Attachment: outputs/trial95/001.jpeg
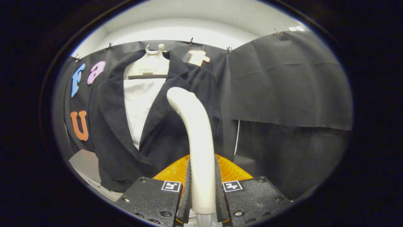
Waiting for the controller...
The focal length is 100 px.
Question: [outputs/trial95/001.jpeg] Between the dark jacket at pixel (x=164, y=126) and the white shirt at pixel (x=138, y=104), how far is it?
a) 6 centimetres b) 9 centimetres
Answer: b

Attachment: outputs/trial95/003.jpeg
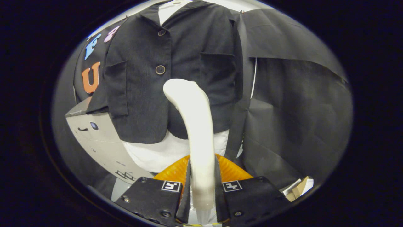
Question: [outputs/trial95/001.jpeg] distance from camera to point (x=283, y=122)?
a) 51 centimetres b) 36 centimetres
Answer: b

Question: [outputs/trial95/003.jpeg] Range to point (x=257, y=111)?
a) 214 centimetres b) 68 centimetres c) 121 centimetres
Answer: b

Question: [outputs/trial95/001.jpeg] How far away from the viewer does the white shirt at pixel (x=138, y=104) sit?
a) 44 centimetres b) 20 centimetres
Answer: b

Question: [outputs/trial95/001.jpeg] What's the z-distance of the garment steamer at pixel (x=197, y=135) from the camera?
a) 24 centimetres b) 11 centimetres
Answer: b

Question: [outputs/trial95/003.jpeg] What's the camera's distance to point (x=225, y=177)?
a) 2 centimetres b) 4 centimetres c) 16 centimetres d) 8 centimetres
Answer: d

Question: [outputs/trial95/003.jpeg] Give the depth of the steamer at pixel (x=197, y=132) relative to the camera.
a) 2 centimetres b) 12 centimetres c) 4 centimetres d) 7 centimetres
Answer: b

